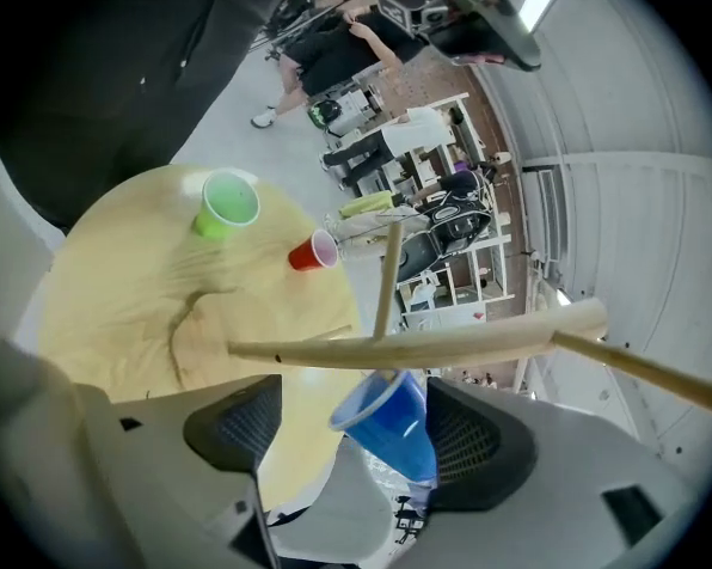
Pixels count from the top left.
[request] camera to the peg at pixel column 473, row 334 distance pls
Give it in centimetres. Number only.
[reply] 10.1
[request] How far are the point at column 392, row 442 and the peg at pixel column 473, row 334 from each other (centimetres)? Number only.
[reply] 9.3
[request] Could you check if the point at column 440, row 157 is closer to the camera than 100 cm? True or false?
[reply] false
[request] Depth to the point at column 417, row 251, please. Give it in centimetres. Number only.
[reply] 130.5
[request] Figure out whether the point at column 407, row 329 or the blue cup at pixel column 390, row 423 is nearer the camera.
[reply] blue cup at pixel column 390, row 423
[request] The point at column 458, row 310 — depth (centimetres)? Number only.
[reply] 304.7
